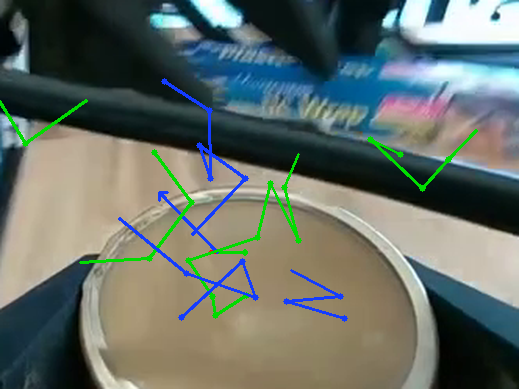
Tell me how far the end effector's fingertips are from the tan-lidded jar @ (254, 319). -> Estimated at 2.4 cm.
